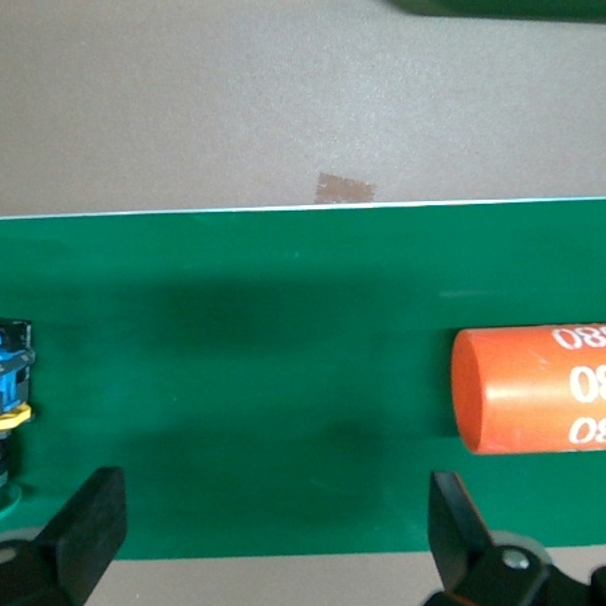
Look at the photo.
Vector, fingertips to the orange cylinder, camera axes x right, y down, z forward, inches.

(3.6, -1.1, 0.6)

